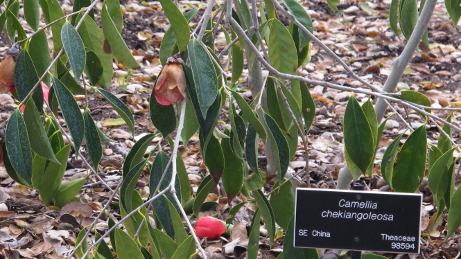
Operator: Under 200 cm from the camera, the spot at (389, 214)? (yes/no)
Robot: Yes.
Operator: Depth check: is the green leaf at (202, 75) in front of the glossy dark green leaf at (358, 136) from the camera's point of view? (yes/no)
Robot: Yes.
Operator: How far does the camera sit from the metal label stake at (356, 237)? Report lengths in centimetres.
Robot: 129.5 cm or so.
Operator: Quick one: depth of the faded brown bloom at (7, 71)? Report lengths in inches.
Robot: Maybe 48.0 in.
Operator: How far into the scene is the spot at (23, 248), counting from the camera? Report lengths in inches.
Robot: I'd estimate 67.0 in.
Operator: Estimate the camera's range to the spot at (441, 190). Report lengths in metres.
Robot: 1.378 m.
